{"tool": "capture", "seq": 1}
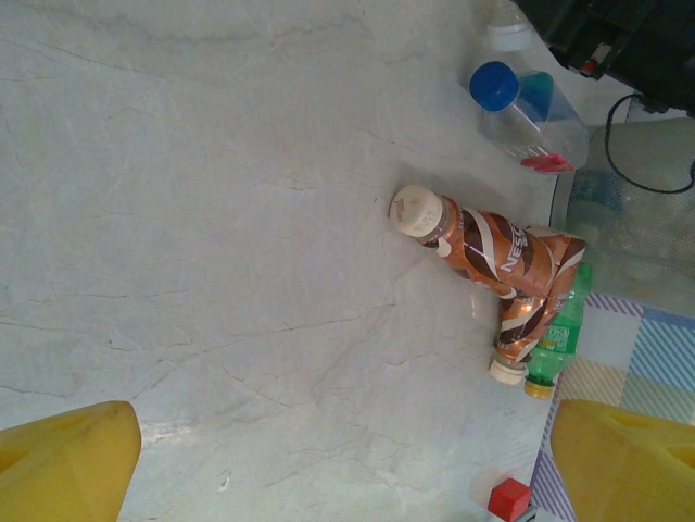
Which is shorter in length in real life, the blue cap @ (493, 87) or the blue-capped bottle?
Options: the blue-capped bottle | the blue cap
the blue cap
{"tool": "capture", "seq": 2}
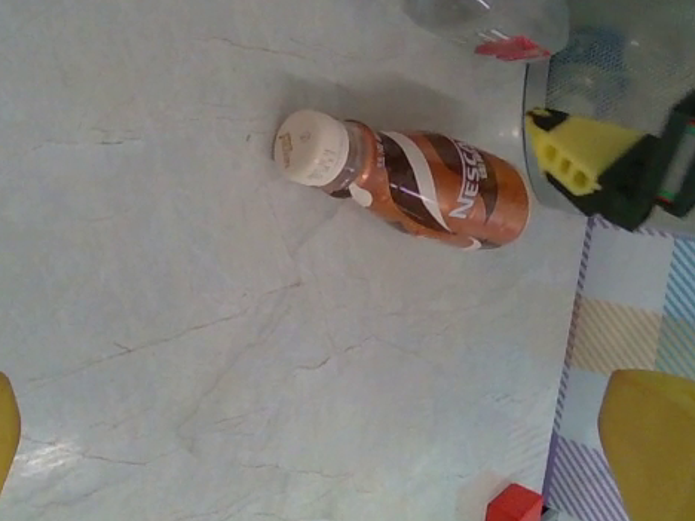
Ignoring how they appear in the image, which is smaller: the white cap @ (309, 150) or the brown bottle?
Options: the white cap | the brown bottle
the white cap
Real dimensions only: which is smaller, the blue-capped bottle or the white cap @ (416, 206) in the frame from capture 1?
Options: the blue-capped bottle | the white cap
the white cap
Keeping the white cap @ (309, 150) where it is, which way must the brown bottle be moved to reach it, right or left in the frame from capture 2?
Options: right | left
left
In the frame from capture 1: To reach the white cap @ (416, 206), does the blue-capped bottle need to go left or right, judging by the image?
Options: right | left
left
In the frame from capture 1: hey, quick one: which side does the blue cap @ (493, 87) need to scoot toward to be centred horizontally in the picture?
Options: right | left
left
